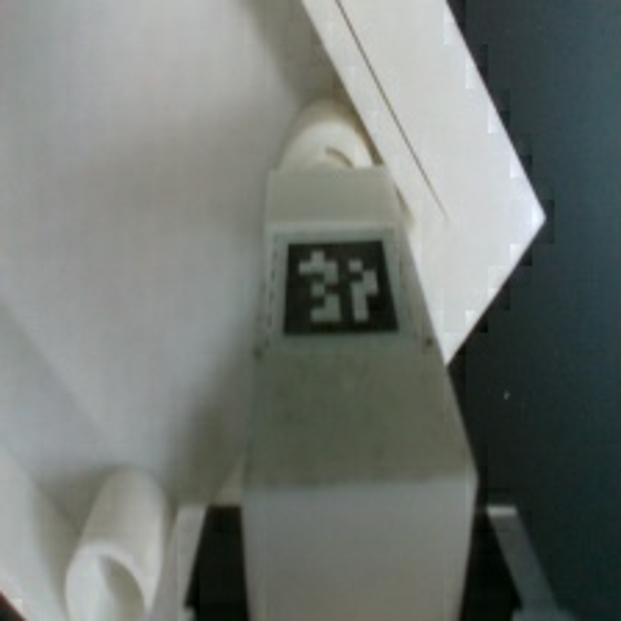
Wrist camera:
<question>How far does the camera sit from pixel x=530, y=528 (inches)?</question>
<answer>About 7.4 in from the camera.</answer>
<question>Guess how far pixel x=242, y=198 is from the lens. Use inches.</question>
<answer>6.1 in.</answer>
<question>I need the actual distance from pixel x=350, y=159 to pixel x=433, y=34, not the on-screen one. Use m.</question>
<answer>About 0.029 m apart.</answer>
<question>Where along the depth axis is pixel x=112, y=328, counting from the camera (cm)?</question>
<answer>Pixel x=112, y=328 sits about 16.7 cm away.</answer>
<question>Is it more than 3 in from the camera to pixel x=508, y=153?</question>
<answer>Yes.</answer>
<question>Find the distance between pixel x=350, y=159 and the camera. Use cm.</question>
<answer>Looks like 12.7 cm.</answer>
